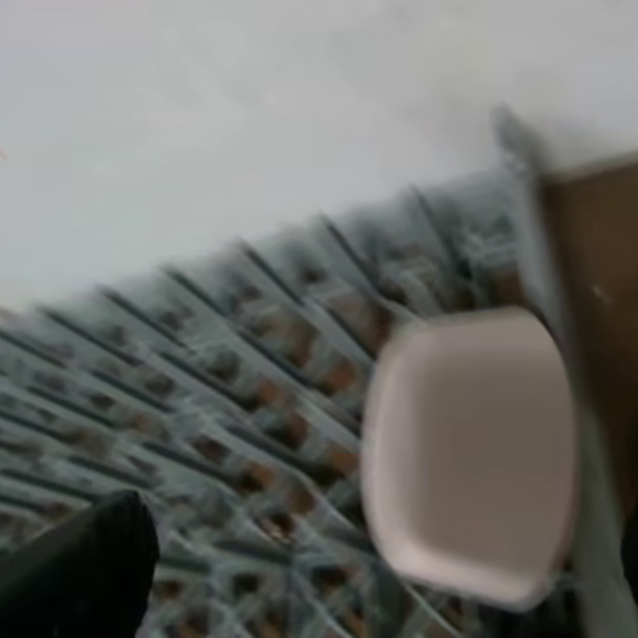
Would you mind estimating how wide the cup is? (Unit: inches)
Answer: 3.0 inches or so.
How far is the cup from me, looking through this camera? (Unit: inches)
Answer: I'd say 7.7 inches.
